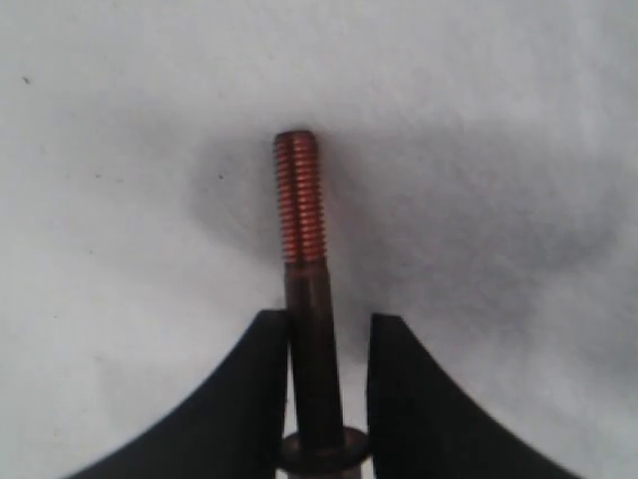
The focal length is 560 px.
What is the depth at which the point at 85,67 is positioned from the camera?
0.14m

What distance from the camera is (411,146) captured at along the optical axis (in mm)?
114

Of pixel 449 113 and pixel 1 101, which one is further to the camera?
pixel 1 101

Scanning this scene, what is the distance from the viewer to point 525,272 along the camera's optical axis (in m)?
0.12

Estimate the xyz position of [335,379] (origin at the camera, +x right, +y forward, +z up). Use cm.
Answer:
(0.3, 11.4, -2.8)

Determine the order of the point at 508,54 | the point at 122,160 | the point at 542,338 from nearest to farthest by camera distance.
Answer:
the point at 508,54 < the point at 542,338 < the point at 122,160

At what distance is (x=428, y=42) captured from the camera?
105mm

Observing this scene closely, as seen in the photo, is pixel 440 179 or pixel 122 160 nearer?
pixel 440 179

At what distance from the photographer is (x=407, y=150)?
11.5cm

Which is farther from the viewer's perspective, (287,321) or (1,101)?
(1,101)

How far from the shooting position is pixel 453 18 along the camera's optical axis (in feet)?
0.33

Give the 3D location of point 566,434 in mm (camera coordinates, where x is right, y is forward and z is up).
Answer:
(55, 128, -43)

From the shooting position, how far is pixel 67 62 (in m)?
0.14

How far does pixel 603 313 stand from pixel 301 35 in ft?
0.27

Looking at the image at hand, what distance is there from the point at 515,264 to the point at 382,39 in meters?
0.05

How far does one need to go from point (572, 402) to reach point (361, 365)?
48 mm

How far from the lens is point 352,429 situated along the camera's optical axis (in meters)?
0.12

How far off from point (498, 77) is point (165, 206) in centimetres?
8.7

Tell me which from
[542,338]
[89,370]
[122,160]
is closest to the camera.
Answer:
[542,338]

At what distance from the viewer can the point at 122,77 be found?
0.439ft

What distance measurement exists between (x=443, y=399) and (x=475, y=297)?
0.141 feet

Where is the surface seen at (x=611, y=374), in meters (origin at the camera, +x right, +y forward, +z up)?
(0.061, 0.118, -0.028)

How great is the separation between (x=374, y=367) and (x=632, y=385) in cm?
5.5
